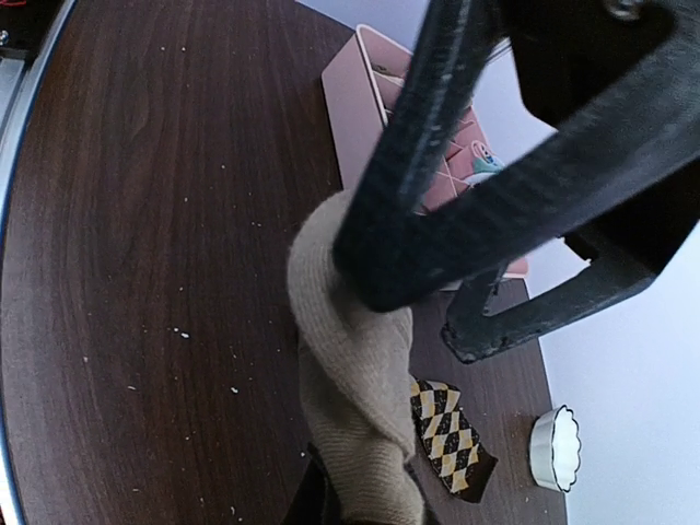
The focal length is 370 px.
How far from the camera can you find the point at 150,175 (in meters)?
0.243

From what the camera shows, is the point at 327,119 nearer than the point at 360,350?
No

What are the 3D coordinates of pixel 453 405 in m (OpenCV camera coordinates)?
(0.102, 0.151, 0.358)

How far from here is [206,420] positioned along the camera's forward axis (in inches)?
8.43

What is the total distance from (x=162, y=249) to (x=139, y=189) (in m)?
0.049

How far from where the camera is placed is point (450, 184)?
0.400 meters

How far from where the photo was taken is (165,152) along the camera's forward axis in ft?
0.844

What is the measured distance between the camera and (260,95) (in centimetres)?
34.5

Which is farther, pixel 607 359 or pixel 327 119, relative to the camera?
pixel 607 359

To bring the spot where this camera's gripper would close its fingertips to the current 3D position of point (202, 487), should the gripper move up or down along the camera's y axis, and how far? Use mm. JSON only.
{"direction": "down", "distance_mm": 92}

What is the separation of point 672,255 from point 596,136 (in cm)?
8.4

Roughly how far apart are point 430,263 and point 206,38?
1.292 ft

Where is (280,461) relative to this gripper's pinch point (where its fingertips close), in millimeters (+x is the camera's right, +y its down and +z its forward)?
(-55, 90, 145)

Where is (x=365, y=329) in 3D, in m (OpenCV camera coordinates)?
(0.002, 0.013, 0.066)

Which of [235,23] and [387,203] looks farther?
[235,23]

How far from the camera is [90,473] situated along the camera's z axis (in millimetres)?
153

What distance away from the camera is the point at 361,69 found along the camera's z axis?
35.1 cm

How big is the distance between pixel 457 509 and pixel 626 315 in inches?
16.62

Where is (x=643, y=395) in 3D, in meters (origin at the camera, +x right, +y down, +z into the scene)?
(0.486, 0.228, 0.464)

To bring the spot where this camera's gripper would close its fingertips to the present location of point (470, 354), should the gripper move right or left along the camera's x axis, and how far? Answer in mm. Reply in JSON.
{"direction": "right", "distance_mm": 35}

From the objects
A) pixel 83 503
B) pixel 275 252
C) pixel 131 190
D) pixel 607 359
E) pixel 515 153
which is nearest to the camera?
pixel 83 503

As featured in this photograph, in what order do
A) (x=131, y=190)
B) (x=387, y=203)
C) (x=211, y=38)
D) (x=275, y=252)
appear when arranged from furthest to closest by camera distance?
(x=211, y=38) → (x=275, y=252) → (x=131, y=190) → (x=387, y=203)

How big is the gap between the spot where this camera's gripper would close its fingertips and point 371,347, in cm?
4.7

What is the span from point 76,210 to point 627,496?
85.4 cm

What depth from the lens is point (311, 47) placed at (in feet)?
1.426

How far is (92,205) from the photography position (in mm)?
207

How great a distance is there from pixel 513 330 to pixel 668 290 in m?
0.574
